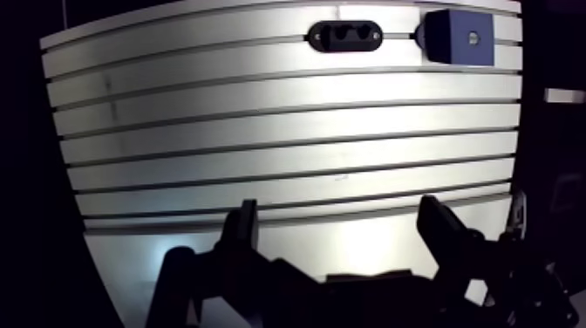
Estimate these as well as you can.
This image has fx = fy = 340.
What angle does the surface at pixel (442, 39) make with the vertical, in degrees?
4
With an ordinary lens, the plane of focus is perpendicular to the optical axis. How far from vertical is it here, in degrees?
70
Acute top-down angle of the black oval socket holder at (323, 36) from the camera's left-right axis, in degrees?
3
